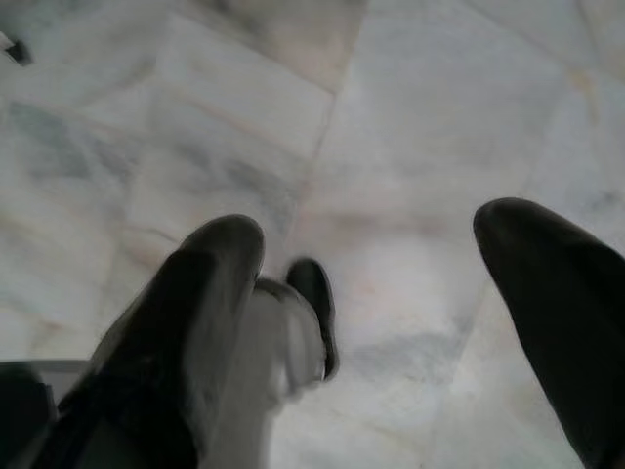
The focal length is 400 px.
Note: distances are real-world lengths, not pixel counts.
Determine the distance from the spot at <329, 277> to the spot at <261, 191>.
Roughly 7.0 in

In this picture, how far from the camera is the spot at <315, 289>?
Roughly 24.2 in

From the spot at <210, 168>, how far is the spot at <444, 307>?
Roughly 17.4 in

